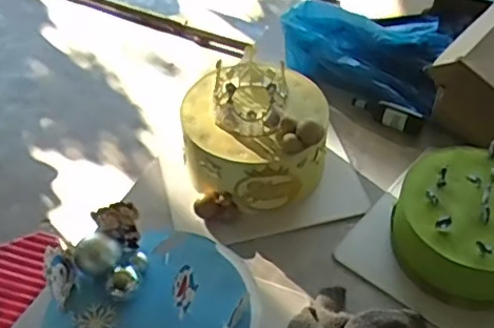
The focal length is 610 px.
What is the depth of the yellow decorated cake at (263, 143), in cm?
84.8
